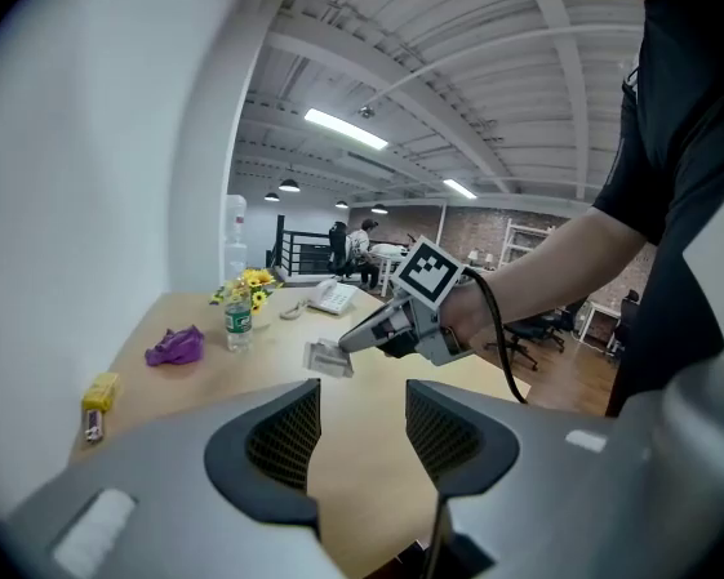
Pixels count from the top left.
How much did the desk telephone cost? The photo can't show what the telephone cost.
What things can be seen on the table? On the table there are a clear bottle with a green label, yellow flowers, a white telephone, a crumpled purple item and a yellow item.
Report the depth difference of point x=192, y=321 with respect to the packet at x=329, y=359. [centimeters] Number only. 24.6
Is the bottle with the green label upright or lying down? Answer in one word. Upright
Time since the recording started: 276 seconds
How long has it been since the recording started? It has been 276 seconds since the recording started.
